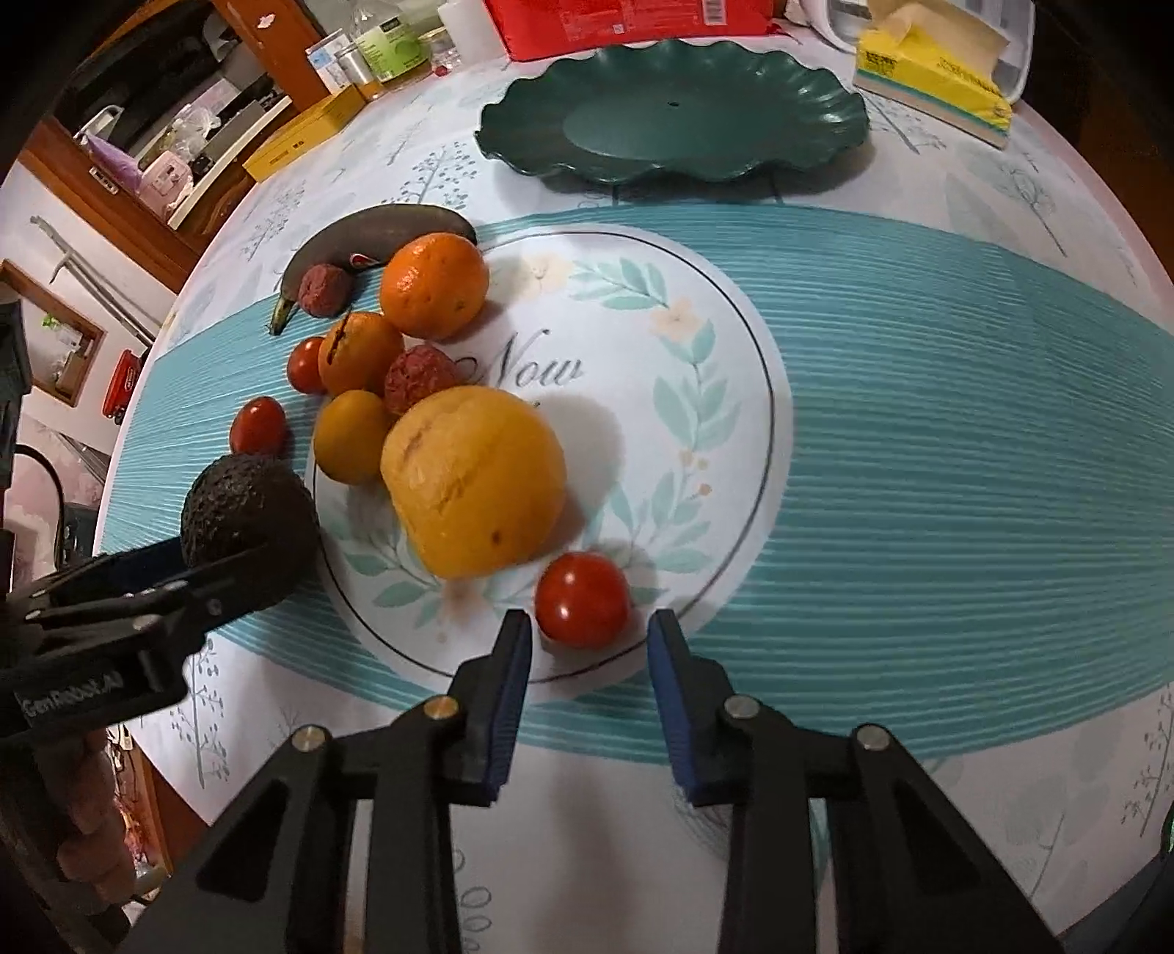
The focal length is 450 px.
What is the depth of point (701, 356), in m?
0.148
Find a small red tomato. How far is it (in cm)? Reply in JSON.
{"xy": [582, 599], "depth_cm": 11.3}
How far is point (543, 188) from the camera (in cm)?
19.7
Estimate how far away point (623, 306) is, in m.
0.161
